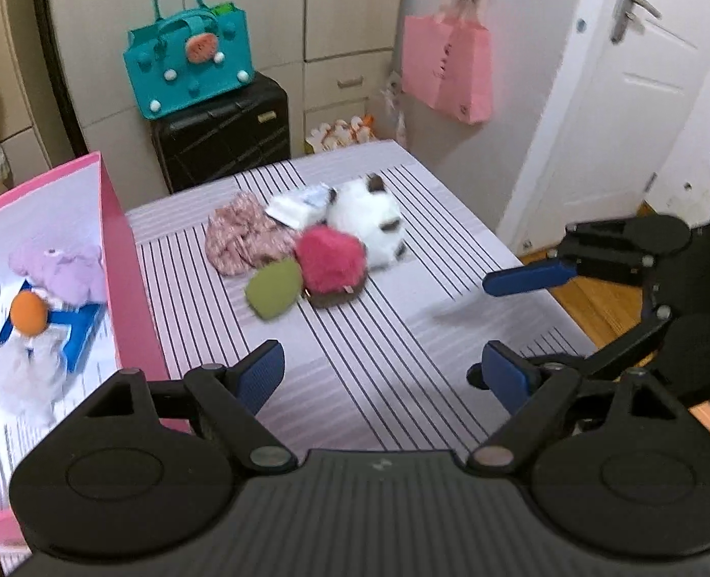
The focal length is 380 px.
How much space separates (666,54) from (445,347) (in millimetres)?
1217

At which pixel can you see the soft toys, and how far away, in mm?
[324, 254], 290 mm

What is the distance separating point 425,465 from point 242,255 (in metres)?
0.305

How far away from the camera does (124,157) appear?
36.36 inches

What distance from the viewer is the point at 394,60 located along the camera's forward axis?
1.170 metres

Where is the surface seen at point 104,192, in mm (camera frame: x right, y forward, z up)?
(-209, 258, 74)

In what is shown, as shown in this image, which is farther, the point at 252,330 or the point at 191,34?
the point at 191,34

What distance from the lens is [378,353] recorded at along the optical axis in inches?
12.12

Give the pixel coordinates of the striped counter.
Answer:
(375, 351)

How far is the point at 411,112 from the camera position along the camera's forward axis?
1.193 meters

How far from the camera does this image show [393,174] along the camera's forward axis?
1.495ft

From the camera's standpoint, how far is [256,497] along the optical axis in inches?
1.94

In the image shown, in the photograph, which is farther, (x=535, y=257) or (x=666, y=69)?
(x=535, y=257)

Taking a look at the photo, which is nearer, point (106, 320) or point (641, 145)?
point (106, 320)

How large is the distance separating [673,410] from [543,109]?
0.910m

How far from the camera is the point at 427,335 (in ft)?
1.049

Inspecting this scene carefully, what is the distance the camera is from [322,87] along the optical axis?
1.145 m

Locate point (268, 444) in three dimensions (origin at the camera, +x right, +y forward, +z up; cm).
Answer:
(-1.7, 6.9, -3.0)

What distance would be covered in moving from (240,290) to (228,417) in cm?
26.7
